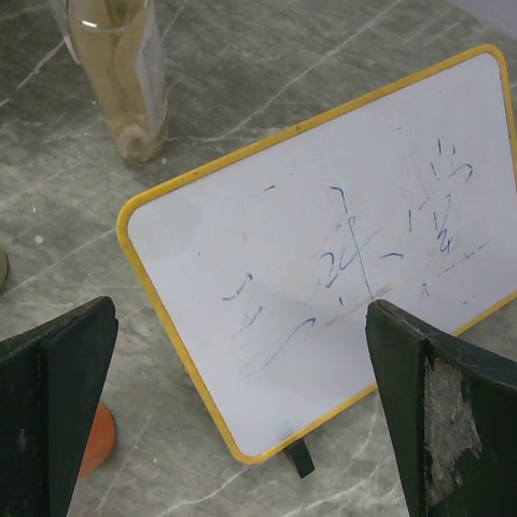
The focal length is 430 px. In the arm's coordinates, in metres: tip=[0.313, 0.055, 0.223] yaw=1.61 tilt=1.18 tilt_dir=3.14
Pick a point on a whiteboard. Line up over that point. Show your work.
Whiteboard: at (389, 198)
Where the gripper would land: (234, 341)
Error right in the picture ~ 0.107 m
Error up in the picture ~ 0.098 m
Picture right, in the arm's axes = (cos(yaw), sin(yaw)) = (cos(1.61), sin(1.61)) = (-0.039, 0.999)
Picture up, in the arm's axes = (-sin(yaw), cos(yaw)) = (-0.999, -0.039)
Move = error right * picture right + error up * picture up = 0.107 * (-0.039, 0.999) + 0.098 * (-0.999, -0.039) = (-0.102, 0.103) m
Target = tip + move = (0.313, 0.055) + (-0.102, 0.103) = (0.211, 0.158) m
Length of the move = sqrt((-0.102)**2 + 0.103**2) = 0.145 m
Lined up before the move (within 0.02 m)? 0.145 >= 0.02, so no
